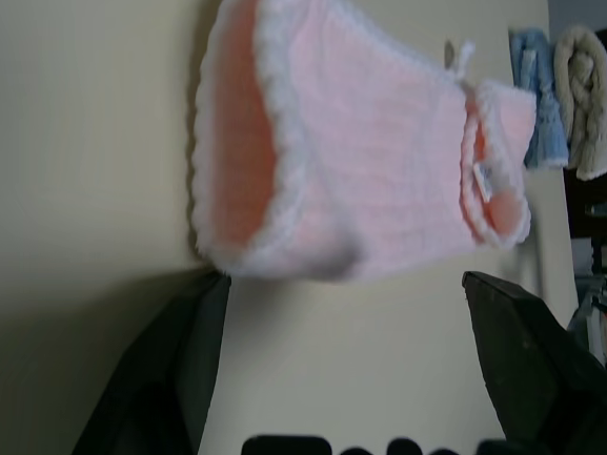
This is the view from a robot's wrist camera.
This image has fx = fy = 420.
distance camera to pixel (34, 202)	0.099m.
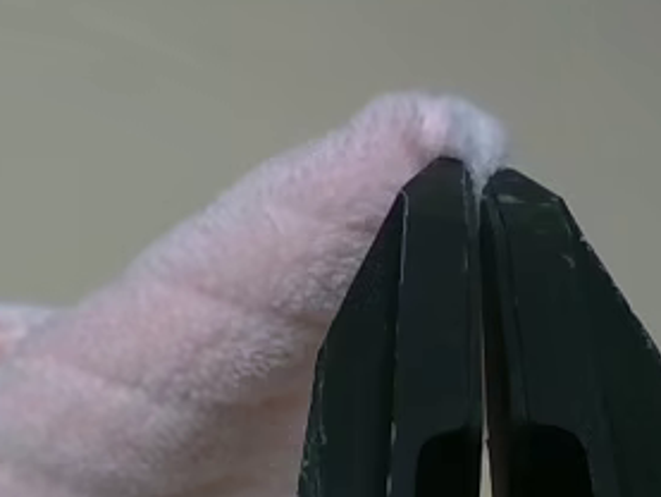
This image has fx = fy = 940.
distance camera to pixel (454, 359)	0.092m.
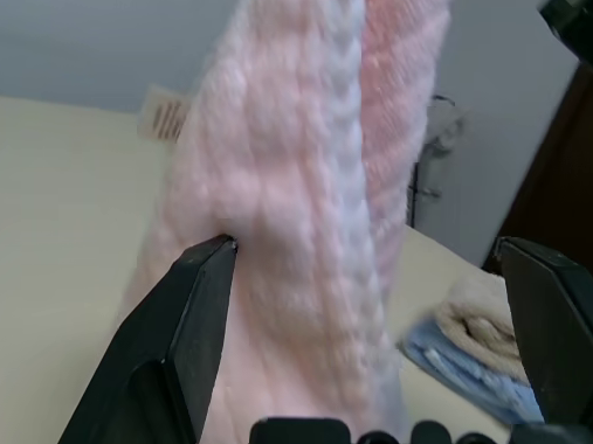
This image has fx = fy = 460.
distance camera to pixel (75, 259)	0.443m.
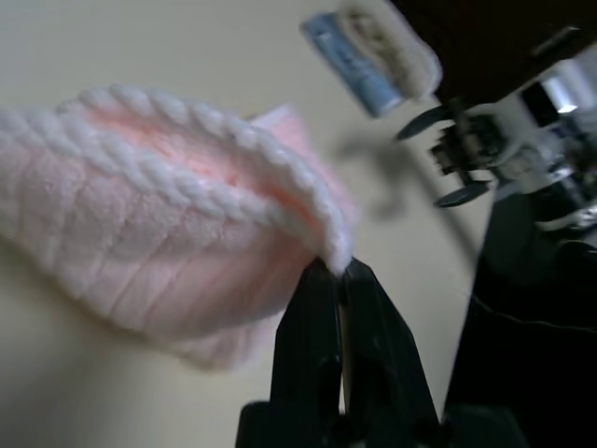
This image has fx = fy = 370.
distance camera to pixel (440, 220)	0.553m.
